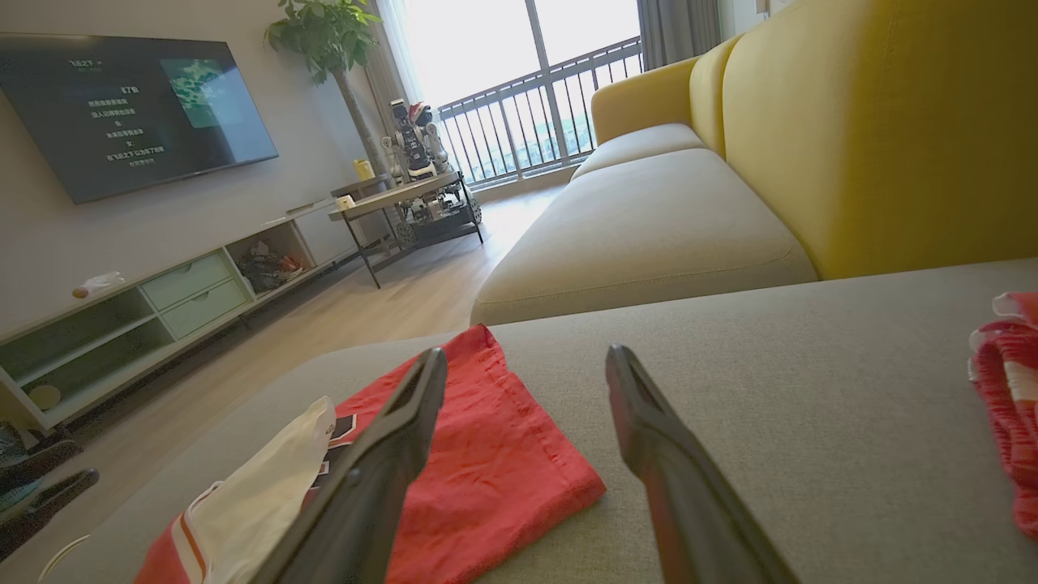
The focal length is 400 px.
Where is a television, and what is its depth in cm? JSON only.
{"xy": [135, 106], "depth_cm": 197.2}
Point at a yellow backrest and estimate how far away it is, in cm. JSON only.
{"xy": [881, 94], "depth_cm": 43.1}
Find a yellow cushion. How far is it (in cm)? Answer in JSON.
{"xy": [708, 71], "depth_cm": 152.6}
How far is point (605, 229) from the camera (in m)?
0.815
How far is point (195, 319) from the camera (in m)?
1.938
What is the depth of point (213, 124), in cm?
235.4
